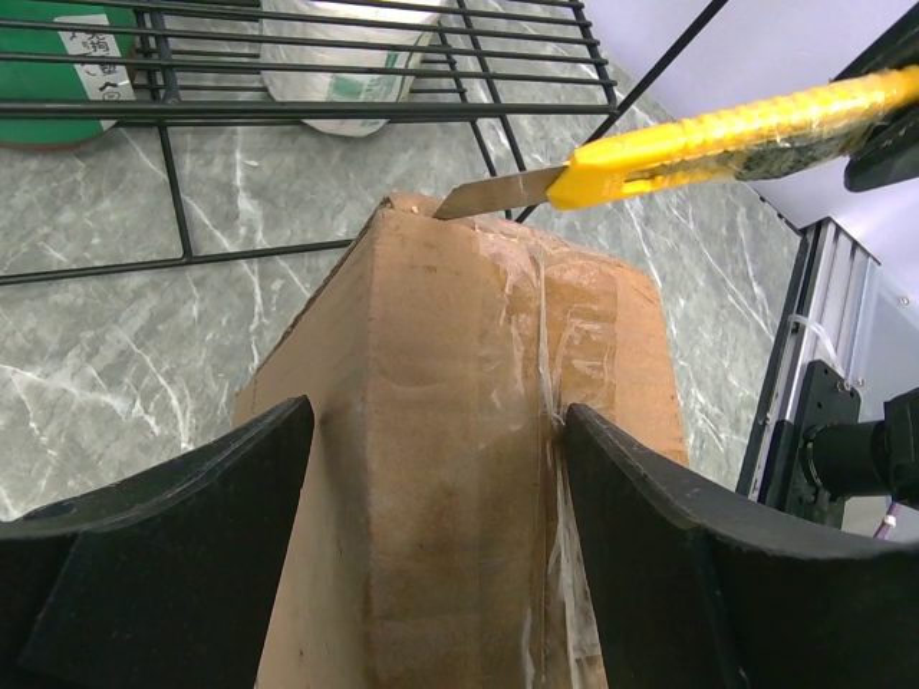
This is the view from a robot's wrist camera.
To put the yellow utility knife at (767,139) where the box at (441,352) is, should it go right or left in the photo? left
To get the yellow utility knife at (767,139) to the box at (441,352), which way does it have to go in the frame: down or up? down
